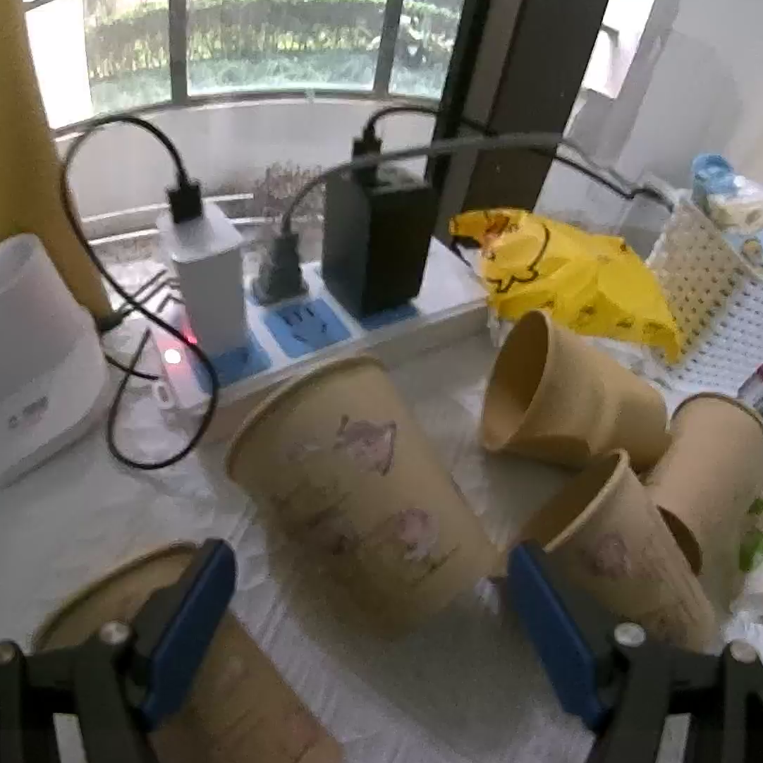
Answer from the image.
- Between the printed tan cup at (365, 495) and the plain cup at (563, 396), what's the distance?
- Roughly 9cm in a straight line.
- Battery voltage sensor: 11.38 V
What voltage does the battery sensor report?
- 11.38 V
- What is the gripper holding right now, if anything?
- The gripper is open and doesn't appear to be holding anything.
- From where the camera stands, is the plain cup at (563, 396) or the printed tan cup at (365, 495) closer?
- That's the printed tan cup.
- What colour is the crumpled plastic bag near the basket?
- Bright yellow
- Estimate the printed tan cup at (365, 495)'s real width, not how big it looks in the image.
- About 6cm, judging by the image.
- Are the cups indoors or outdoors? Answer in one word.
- Indoors
